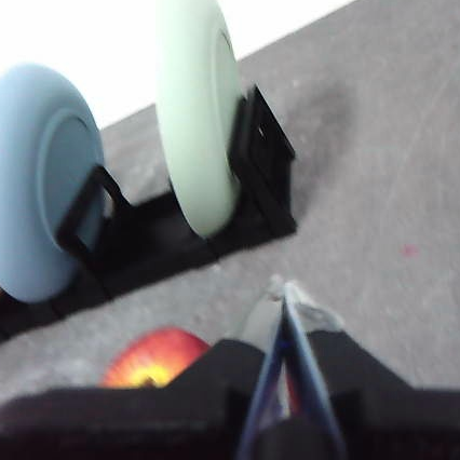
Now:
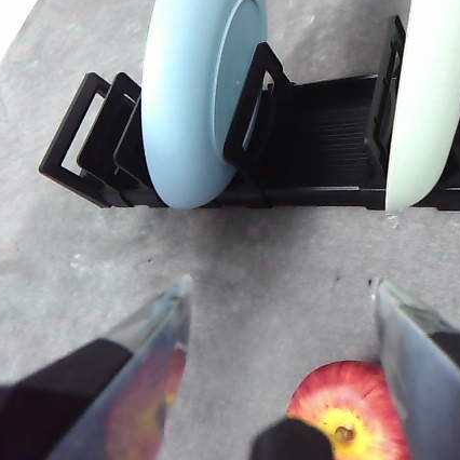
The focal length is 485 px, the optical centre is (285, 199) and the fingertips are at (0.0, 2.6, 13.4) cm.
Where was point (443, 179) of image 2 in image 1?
[239, 213]
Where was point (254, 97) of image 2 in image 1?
[90, 202]
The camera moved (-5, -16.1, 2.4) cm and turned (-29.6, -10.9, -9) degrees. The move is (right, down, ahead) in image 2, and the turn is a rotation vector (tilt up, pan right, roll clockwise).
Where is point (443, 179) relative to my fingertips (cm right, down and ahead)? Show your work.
Match in image 1: (239, 213)
Lens distortion: small
Without the rotation = (239, 213) rotated by (29.6, 10.9, 9) degrees = (354, -59)
Shift in y = -59 − 179 = -238 px
Pixels from centre = -59 − 199 = -258 px
Depth = (focal length × move down − pixels from centre × move ahead) / shift = (485 × (-16.1) − (-258) × 2.4) / (-238) = (-7808.5 − (-619.2)) / (-238) = -7189.3 / (-238) = 30.2 cm
Right of the camera = (x − centre x) × depth / focal length = (443 − 285) × 30.2 / 485 = 9.8 cm
Down from the camera = (y − centre y) × depth / focal length = (179 − 199) × 30.2 / 485 = -1.2 cm
Offset = (right, down, depth) − fingertips = (9.8, -1.2, 30.2) − (0.0, 2.6, 13.4) = (9.8, -3.8, 16.8) cm
Between the fingers? no
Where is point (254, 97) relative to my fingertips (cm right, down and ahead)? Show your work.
Match in image 1: (90, 202)
Lens distortion: small
Without the rotation = (90, 202) rotated by (29.6, 10.9, 9) degrees = (194, -92)
Shift in y = -92 − 97 = -189 px
Pixels from centre = -92 − 199 = -291 px
Depth = (focal length × move down − pixels from centre × move ahead) / shift = (485 × (-16.1) − (-291) × 2.4) / (-189) = (-7808.5 − (-698.4)) / (-189) = -7110.1 / (-189) = 37.6 cm
Right of the camera = (x − centre x) × depth / focal length = (254 − 285) × 37.6 / 485 = -2.4 cm
Down from the camera = (y − centre y) × depth / focal length = (97 − 199) × 37.6 / 485 = -7.9 cm
Offset = (right, down, depth) − fingertips = (-2.4, -7.9, 37.6) − (0.0, 2.6, 13.4) = (-2.4, -10.5, 24.2) cm
Between the fingers? no
